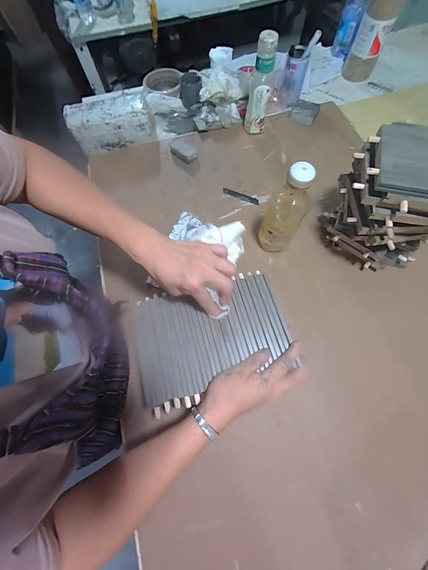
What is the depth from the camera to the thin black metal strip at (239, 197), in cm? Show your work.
Edge pixels: (222, 191), (259, 203)
Real span across the line of sight ≈ 9.8 cm
Span in the image = sqrt((259 - 222)^2 + (203 - 191)^2) = 39 px
Focal length ≈ 240 px
Depth = focal length * real span / span in the image = 240 * 9.8 / 39 = 60.3 cm
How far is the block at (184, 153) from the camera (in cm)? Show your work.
Edge pixels: (171, 142), (196, 159)
Real span across the line of sight ≈ 8.4 cm
Span in the image = sqrt((196 - 171)^2 + (159 - 142)^2) = 30 px
Depth = focal length * real span / span in the image = 240 * 8.4 / 30 = 67.2 cm
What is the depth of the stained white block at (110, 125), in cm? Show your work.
Edge pixels: (68, 130), (150, 112)
Real span across the line of sight ≈ 23.0 cm
Span in the image = sqrt((150 - 68)^2 + (130 - 112)^2) = 84 px
Depth = focal length * real span / span in the image = 240 * 23.0 / 84 = 65.7 cm
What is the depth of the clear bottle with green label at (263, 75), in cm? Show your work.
Edge pixels: (271, 29), (253, 135)
Real span across the line of sight ≈ 26.6 cm
Span in the image = sqrt((271 - 253)^2 + (135 - 29)^2) = 108 px
Depth = focal length * real span / span in the image = 240 * 26.6 / 108 = 59.1 cm
